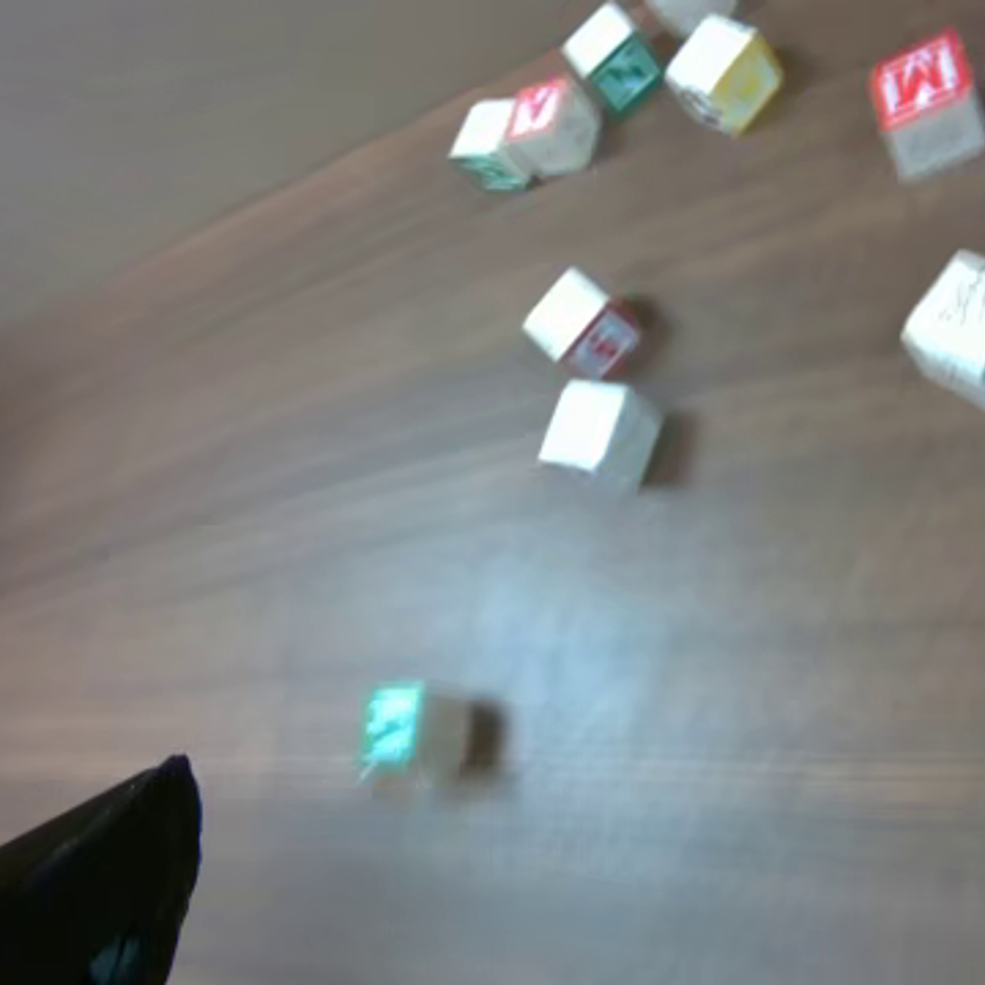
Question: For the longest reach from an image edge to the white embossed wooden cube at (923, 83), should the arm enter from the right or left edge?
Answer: left

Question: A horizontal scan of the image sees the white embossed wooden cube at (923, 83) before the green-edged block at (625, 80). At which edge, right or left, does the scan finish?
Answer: left

